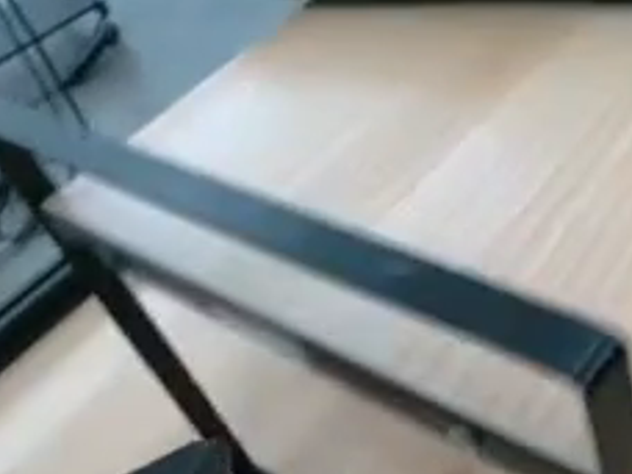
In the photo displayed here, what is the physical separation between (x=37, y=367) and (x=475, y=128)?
0.306m

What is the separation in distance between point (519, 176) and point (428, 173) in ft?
0.080

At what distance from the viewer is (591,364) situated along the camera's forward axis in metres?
0.123

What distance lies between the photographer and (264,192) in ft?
0.792

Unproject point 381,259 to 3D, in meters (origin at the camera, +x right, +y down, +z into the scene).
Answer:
(0.011, 0.004, 0.150)

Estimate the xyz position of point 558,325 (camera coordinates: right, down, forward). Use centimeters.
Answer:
(3.6, 1.3, 12.8)

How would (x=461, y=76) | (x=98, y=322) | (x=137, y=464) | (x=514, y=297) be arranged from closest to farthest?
(x=514, y=297)
(x=461, y=76)
(x=137, y=464)
(x=98, y=322)

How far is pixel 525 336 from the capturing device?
130mm

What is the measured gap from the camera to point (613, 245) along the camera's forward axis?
0.595ft

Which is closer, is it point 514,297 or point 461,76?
point 514,297

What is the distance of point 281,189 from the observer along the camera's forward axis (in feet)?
0.785

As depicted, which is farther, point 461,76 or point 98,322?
point 98,322

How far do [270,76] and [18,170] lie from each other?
0.079 meters

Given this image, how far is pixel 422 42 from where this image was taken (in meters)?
0.270

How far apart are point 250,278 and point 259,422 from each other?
177 millimetres

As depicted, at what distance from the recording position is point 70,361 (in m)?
0.457

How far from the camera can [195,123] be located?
0.920ft

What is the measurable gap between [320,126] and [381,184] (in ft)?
0.123

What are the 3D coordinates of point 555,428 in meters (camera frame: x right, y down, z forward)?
(0.044, 0.035, 0.160)

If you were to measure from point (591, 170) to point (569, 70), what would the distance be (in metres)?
0.043

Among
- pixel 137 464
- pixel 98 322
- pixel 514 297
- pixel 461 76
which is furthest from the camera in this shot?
pixel 98 322

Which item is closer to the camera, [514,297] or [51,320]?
[514,297]

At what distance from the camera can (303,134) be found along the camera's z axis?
0.256 m
